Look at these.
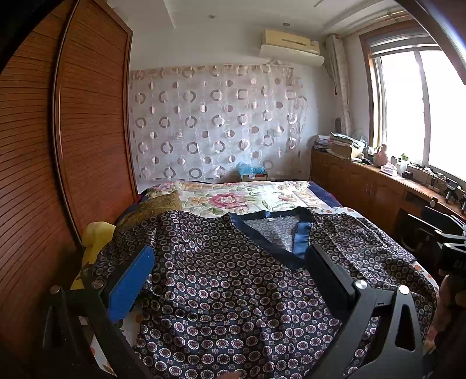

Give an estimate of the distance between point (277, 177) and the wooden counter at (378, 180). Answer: 129 centimeters.
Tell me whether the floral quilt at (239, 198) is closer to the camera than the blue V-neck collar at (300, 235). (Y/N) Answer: N.
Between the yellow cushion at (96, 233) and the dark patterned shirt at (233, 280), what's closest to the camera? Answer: The dark patterned shirt.
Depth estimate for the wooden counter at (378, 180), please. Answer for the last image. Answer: 114 centimeters.
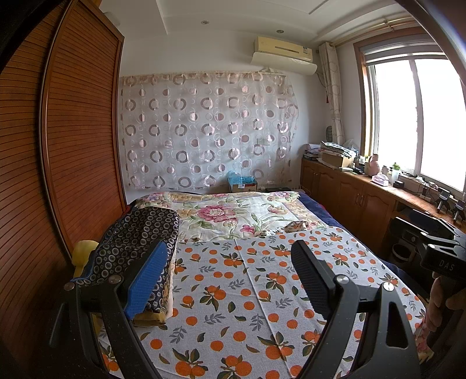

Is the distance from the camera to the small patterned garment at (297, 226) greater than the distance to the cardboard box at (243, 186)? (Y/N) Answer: N.
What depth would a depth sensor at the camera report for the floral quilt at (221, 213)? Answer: 124 centimeters.
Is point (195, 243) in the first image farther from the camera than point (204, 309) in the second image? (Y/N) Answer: Y.
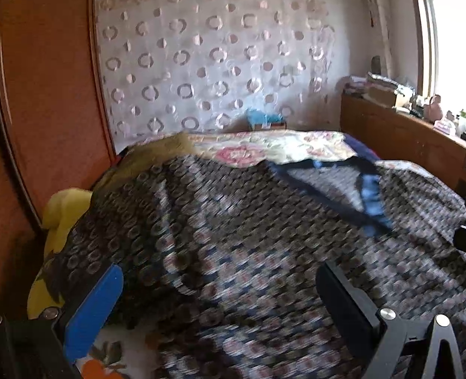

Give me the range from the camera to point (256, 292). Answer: 19 centimeters.
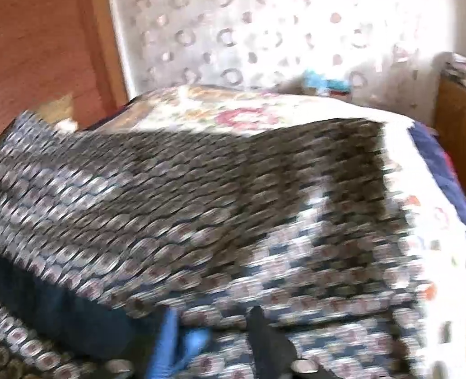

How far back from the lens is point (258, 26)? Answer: 173 centimeters.
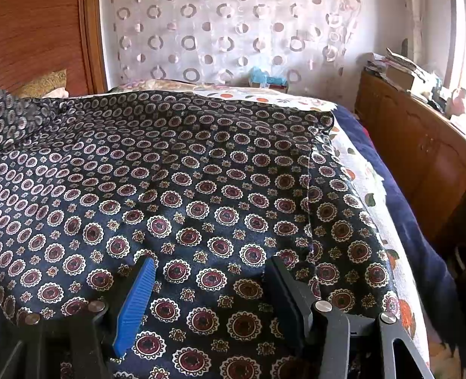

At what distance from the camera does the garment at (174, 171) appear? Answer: 20 centimeters.
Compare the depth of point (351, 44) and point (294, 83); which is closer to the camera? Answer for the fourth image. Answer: Point (351, 44).
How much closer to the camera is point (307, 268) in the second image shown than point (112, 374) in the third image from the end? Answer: 3 centimeters.
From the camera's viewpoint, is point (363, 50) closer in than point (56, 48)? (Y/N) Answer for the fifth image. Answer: N.
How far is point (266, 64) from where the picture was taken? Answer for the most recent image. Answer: 183 centimeters.
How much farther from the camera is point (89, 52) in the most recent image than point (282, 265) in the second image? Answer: 65 centimeters.
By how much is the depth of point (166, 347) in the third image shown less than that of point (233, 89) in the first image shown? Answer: 169 centimeters.
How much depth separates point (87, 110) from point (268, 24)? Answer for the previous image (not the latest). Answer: 55 centimeters.
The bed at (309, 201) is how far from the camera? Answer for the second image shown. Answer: 141 centimeters.
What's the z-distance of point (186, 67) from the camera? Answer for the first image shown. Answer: 168 centimeters.
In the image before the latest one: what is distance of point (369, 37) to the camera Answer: 155 centimeters.
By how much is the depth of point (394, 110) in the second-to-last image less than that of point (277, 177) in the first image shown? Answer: 48 centimeters.
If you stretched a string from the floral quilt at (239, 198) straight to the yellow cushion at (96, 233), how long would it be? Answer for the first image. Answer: 97 centimeters.
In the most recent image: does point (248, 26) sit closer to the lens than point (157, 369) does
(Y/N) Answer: N.
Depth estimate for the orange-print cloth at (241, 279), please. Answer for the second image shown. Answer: 35 centimeters.
